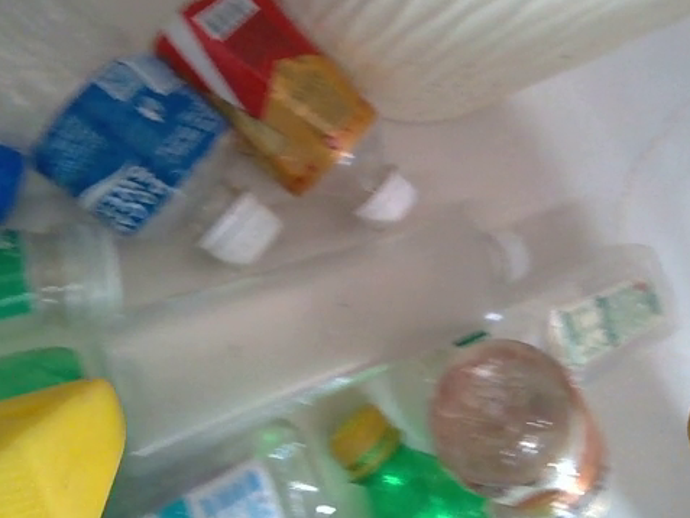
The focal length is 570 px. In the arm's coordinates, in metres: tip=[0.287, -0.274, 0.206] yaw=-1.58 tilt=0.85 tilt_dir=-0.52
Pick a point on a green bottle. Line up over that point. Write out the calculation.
Green bottle: pixel (420, 507)
Where the gripper would land: (226, 379)
Gap right in the image: about 0.103 m
Gap up in the image: about -0.062 m
Image right, in the arm's axes = (cos(yaw), sin(yaw)) = (cos(-1.58), sin(-1.58)) = (-0.009, -1.000)
Image up, in the arm's axes = (-sin(yaw), cos(yaw)) = (1.000, -0.009)
Move = gap right * image right + gap up * image up = 0.103 * (-0.009, -1.000) + (-0.062) * (1.000, -0.009) = (-0.063, -0.102) m
New position = tip + move = (0.287, -0.274) + (-0.063, -0.102) = (0.224, -0.376) m
Length of the move = sqrt((-0.063)^2 + (-0.102)^2) = 0.120 m
Lined up before the move (within 0.02 m)? 0.120 >= 0.02, so no
